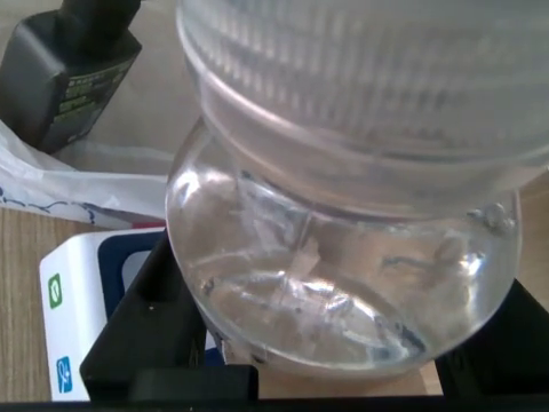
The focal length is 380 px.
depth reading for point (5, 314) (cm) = 20.4
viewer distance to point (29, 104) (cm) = 20.0
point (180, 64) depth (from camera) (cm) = 36.3
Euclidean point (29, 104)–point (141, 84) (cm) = 14.6
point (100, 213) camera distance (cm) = 23.2
